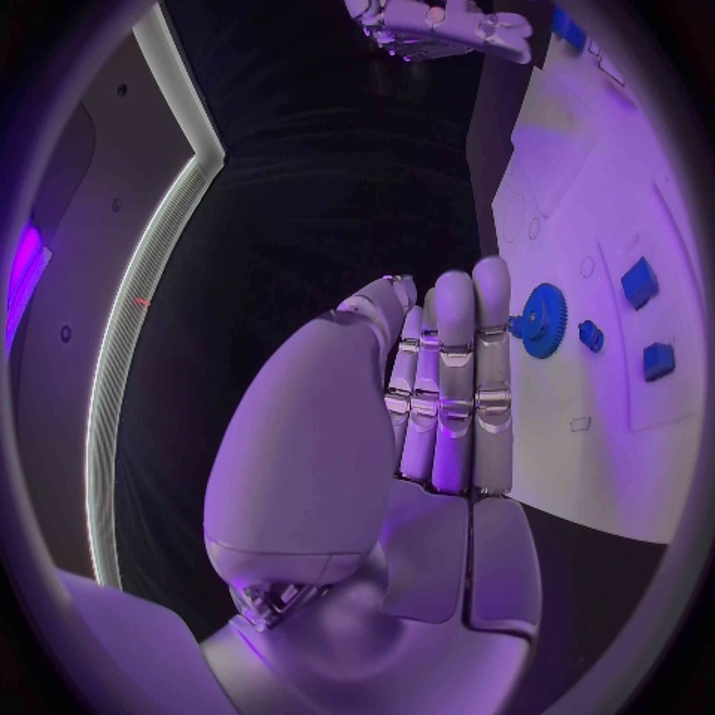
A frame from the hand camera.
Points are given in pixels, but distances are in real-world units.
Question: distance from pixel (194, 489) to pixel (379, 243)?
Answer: ~1042 millimetres

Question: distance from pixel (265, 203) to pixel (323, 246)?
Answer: ~440 millimetres

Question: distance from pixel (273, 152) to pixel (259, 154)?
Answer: ~118 millimetres

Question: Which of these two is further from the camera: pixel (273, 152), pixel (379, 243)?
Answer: pixel (273, 152)

